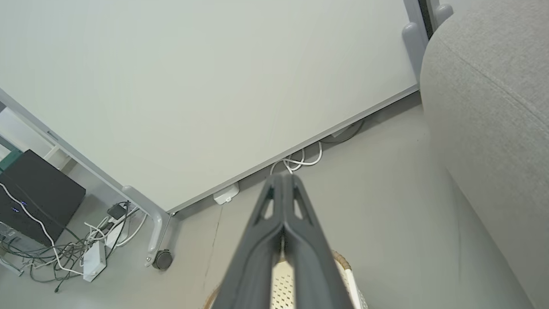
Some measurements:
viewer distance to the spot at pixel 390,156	73.0 centimetres
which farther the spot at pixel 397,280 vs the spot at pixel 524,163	the spot at pixel 397,280
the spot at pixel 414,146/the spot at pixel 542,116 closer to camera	the spot at pixel 542,116
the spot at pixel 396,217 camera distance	59.7 centimetres
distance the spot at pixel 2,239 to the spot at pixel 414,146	217.3 centimetres
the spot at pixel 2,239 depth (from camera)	157.2 centimetres
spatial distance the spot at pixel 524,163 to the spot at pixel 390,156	51.7 centimetres
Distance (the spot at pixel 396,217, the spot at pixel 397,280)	14.0 centimetres
